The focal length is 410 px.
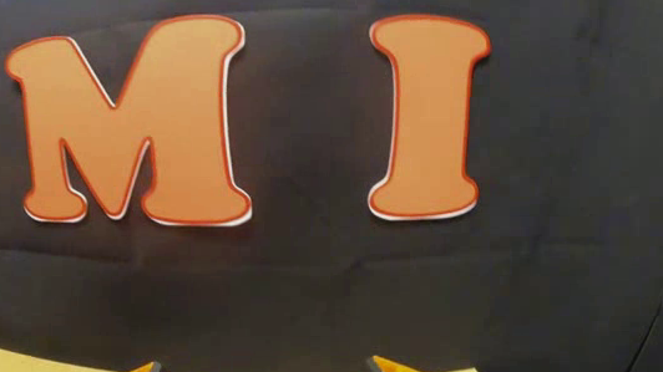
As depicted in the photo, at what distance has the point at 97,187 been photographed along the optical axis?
474 millimetres

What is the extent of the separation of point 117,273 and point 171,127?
27.6 centimetres

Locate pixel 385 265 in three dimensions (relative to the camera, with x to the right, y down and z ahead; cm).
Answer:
(8.2, 13.1, 57.4)

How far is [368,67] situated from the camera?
47.9 cm

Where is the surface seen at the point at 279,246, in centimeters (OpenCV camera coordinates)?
(-7.0, 9.6, 54.3)

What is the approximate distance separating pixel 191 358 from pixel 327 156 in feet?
1.543

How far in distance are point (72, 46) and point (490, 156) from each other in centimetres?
59.4

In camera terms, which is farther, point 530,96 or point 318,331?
point 318,331

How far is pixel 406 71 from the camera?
0.483 meters

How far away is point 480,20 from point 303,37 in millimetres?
243

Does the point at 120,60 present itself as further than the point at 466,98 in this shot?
No

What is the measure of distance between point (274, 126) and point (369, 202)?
0.168 meters

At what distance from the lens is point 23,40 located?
0.416m

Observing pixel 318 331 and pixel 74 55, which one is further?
pixel 318 331

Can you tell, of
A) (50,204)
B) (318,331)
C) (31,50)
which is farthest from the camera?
(318,331)

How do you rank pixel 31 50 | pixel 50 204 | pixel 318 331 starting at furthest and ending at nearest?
pixel 318 331 > pixel 50 204 > pixel 31 50

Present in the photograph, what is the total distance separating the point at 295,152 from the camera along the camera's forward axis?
50.0 centimetres

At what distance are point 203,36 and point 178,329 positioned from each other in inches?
20.13

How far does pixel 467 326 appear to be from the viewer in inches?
25.23

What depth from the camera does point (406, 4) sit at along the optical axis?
46.1 centimetres

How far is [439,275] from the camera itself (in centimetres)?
59.2

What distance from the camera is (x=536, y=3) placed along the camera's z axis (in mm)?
471

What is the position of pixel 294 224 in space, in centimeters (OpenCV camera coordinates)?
(-4.9, 5.9, 53.3)
